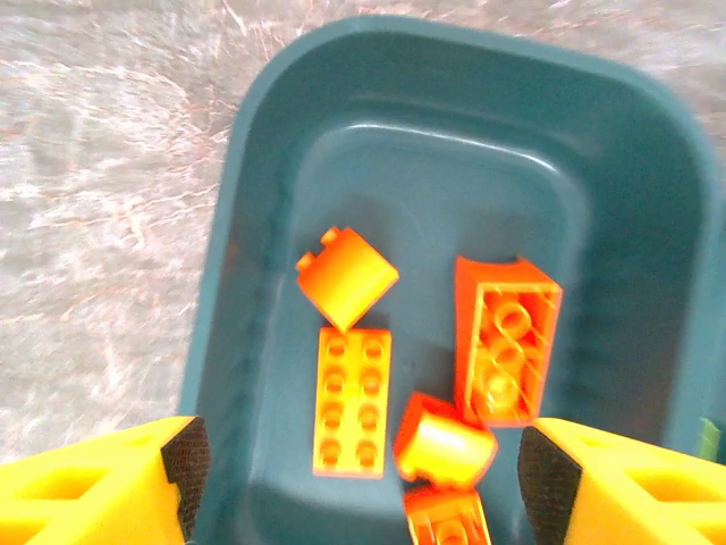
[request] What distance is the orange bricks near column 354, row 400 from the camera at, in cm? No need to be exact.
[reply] 20 cm.
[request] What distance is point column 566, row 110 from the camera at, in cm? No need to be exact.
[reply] 16 cm.
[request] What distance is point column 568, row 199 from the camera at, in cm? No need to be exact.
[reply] 20 cm.
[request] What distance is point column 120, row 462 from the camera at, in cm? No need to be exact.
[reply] 7 cm.
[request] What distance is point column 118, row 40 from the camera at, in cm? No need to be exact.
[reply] 20 cm.
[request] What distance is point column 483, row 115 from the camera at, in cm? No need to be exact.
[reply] 18 cm.
